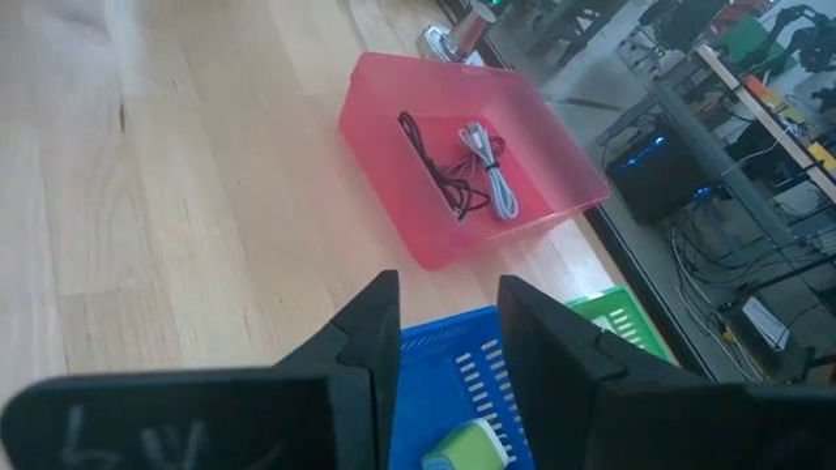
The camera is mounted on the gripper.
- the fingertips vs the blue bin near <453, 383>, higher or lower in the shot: higher
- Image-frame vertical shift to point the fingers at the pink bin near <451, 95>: up
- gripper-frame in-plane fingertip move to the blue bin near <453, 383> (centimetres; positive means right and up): [1.5, -15.1]
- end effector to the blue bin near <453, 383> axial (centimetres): 14.9
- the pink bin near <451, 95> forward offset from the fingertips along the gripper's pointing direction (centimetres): 39.6
